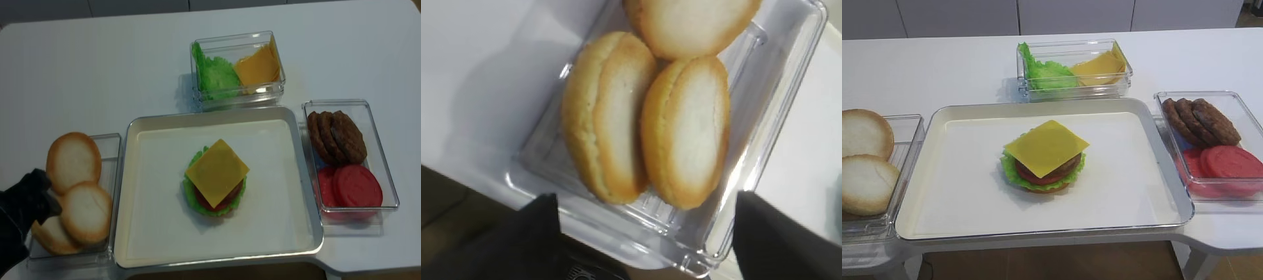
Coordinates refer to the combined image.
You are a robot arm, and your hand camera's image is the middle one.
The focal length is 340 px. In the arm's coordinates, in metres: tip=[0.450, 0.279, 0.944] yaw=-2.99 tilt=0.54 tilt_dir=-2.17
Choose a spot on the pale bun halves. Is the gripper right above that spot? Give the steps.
Pale bun halves: at (650, 125)
Spot straight below the gripper: (578, 195)
Offset right in the picture ≈ 0.024 m
Offset up in the picture ≈ 0.042 m
Picture right, in the arm's axes = (cos(yaw), sin(yaw)) = (cos(-2.99), sin(-2.99)) = (-0.989, -0.151)
Picture up, in the arm's axes = (-sin(yaw), cos(yaw)) = (0.151, -0.989)
Move = offset right * picture right + offset up * picture up = 0.024 * (-0.989, -0.151) + 0.042 * (0.151, -0.989) = (-0.017, -0.045) m
Target = tip + move = (0.450, 0.279) + (-0.017, -0.045) = (0.433, 0.234) m
Length of the move = sqrt((-0.017)^2 + (-0.045)^2) = 0.048 m
Lined up (within 0.02 m)? 0.048 >= 0.02, so no
